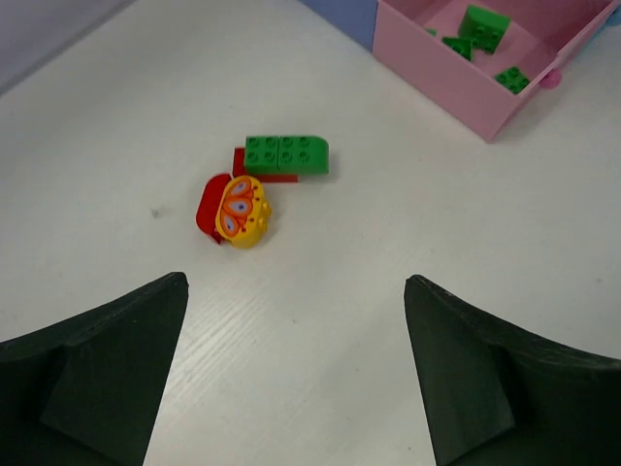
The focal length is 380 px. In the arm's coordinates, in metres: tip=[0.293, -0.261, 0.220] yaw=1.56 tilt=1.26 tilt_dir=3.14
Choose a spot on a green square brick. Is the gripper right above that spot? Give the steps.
Green square brick: at (262, 148)
Spot straight below the gripper: (310, 340)
Gap right in the image ≈ -0.043 m
Gap up in the image ≈ 0.170 m
Image right, in the arm's axes = (cos(yaw), sin(yaw)) = (cos(1.56), sin(1.56)) = (0.011, 1.000)
Image up, in the arm's axes = (-sin(yaw), cos(yaw)) = (-1.000, 0.011)
Move = gap right × image right + gap up × image up = -0.043 × (0.011, 1.000) + 0.170 × (-1.000, 0.011) = (-0.170, -0.041) m
Goal = tip + move = (0.293, -0.261) + (-0.170, -0.041) = (0.123, -0.302) m
Length of the move = √((-0.170)² + (-0.041)²) = 0.175 m
Lined up (within 0.02 m)? 0.175 ≥ 0.02, so no
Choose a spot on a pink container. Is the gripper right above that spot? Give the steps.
Pink container: at (548, 31)
Spot straight below the gripper: (310, 340)
Gap right in the image ≈ 0.261 m
Gap up in the image ≈ 0.318 m
Image right, in the arm's axes = (cos(yaw), sin(yaw)) = (cos(1.56), sin(1.56)) = (0.011, 1.000)
Image up, in the arm's axes = (-sin(yaw), cos(yaw)) = (-1.000, 0.011)
Move = gap right × image right + gap up × image up = 0.261 × (0.011, 1.000) + 0.318 × (-1.000, 0.011) = (-0.315, 0.264) m
Goal = tip + move = (0.293, -0.261) + (-0.315, 0.264) = (-0.022, 0.003) m
Length of the move = √((-0.315)² + 0.264²) = 0.411 m
Lined up (within 0.02 m)? 0.411 ≥ 0.02, so no
